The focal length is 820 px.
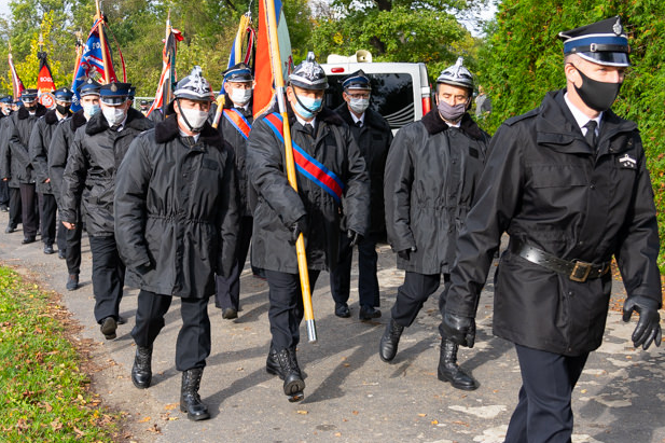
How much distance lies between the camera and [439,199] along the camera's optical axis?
238 inches

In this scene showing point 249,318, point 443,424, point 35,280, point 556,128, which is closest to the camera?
point 556,128

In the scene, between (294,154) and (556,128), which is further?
(294,154)

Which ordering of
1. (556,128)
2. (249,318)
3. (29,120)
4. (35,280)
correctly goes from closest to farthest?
(556,128), (249,318), (35,280), (29,120)

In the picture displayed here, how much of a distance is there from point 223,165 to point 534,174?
2626 mm

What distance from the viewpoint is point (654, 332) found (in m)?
3.64

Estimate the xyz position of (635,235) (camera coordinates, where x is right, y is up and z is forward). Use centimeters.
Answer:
(133, -6, 364)

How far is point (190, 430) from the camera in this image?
5.07 metres

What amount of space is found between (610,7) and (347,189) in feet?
16.6

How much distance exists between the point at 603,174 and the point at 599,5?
6.66 m

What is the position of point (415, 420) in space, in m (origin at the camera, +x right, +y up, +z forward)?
(0.52, -1.24, 5.16)

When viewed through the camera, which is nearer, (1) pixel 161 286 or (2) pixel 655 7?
(1) pixel 161 286

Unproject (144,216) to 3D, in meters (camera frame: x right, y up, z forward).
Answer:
(-1.26, 0.04, 5.48)

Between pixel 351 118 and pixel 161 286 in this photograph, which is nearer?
pixel 161 286

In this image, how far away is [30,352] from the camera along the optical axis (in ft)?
21.6

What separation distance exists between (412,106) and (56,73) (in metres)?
35.4

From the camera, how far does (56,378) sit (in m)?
5.98

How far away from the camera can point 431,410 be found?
5359mm

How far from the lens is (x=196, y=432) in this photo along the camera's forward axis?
198 inches

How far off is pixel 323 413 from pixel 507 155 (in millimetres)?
2503

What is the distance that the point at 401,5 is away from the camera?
24.6 m

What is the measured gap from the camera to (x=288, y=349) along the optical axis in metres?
5.50

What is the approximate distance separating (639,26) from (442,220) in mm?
4634
